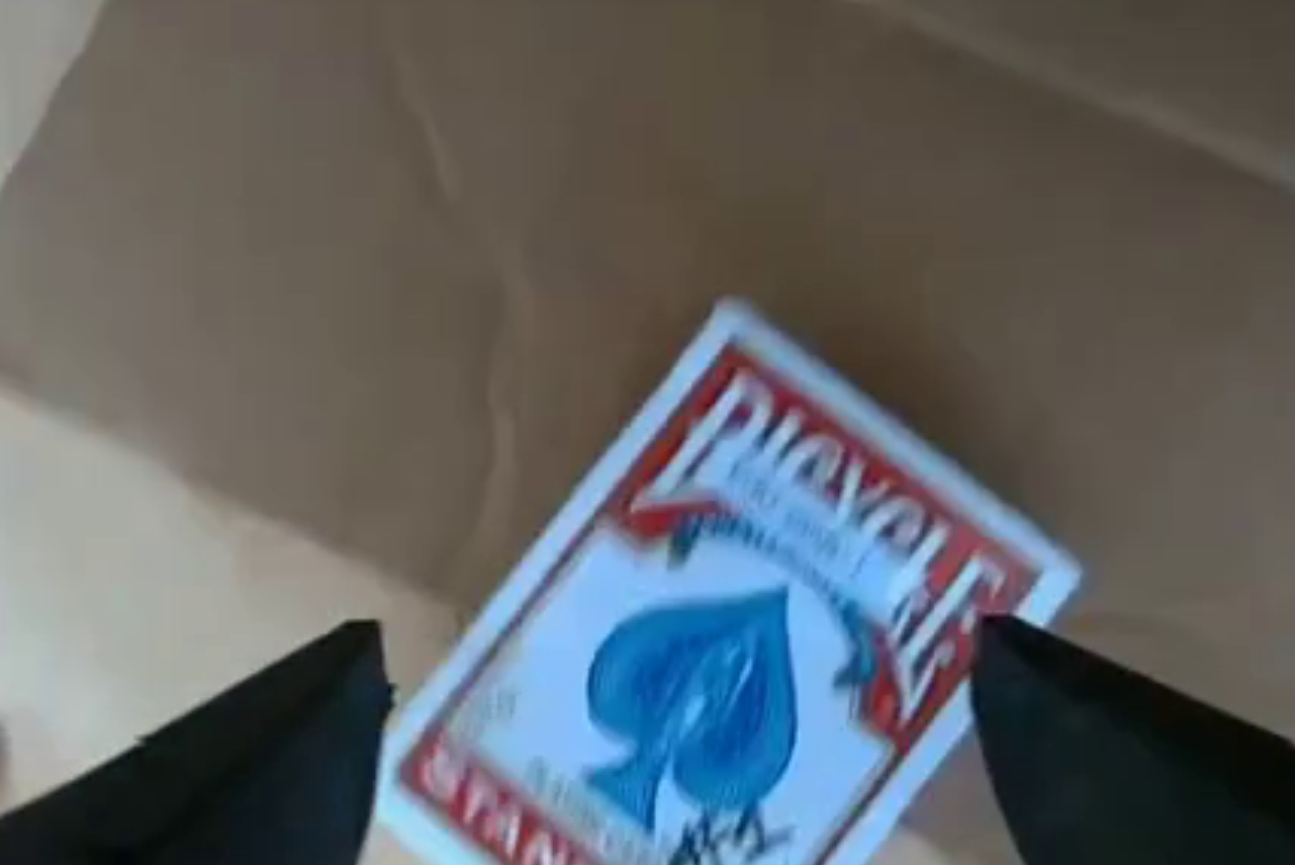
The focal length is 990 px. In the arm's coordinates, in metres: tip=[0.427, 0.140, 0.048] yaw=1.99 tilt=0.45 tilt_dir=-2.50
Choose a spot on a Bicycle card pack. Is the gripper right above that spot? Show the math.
Bicycle card pack: at (729, 669)
Spot straight below the gripper: (719, 646)
Gap right in the picture ~ 0.002 m
Gap up in the picture ~ -0.004 m
Picture right, in the arm's axes = (cos(yaw), sin(yaw)) = (cos(1.99), sin(1.99)) = (-0.407, 0.913)
Picture up, in the arm's axes = (-sin(yaw), cos(yaw)) = (-0.913, -0.407)
Move = gap right * picture right + gap up * picture up = 0.002 * (-0.407, 0.913) + (-0.004) * (-0.913, -0.407) = (0.003, 0.003) m
Target = tip + move = (0.427, 0.140) + (0.003, 0.003) = (0.430, 0.143) m
Distance to move = sqrt(0.003**2 + 0.003**2) = 0.004 m
Lined up (within 0.02 m)? 0.004 < 0.02, so yes
